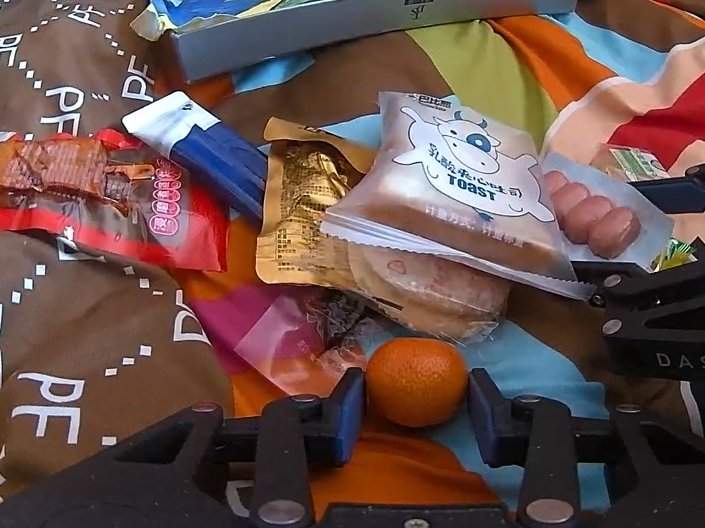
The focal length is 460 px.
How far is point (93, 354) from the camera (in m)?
0.130
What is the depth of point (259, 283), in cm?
19.0
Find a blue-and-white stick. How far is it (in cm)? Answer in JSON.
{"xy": [210, 149], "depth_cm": 20.4}
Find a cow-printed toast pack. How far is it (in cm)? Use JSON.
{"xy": [461, 179], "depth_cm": 19.0}
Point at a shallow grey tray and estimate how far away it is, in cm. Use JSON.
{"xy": [387, 18], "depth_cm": 28.0}
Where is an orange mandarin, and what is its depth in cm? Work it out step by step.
Pixel: (416, 393)
Edges: (416, 338), (416, 428)
Size in the image = 428 - 338 = 90 px
Physical size: about 2.9 cm
Distance = focal length * physical size / size in the image = 460 * 2.9 / 90 = 14.8 cm
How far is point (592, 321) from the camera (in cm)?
18.4
